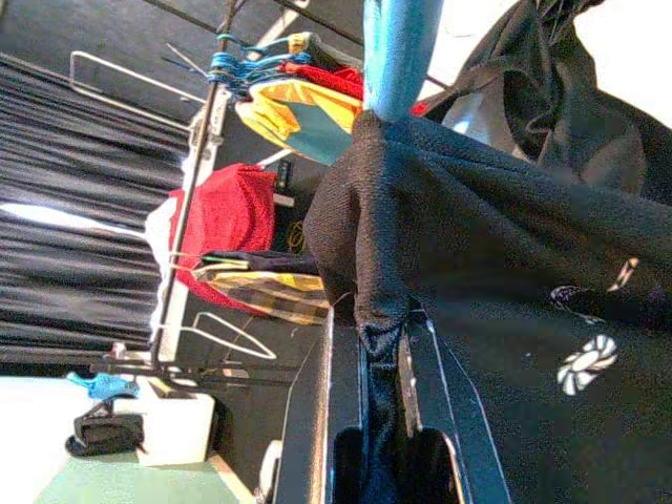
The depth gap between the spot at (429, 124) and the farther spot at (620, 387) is 1 in.
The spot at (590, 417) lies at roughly 5 in from the camera.
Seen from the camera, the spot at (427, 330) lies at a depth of 3 in.
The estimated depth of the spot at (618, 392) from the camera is 5 in.
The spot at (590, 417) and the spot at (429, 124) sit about 4 in from each other.
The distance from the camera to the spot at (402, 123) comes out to 3 in.
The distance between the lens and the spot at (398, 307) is 3 in.
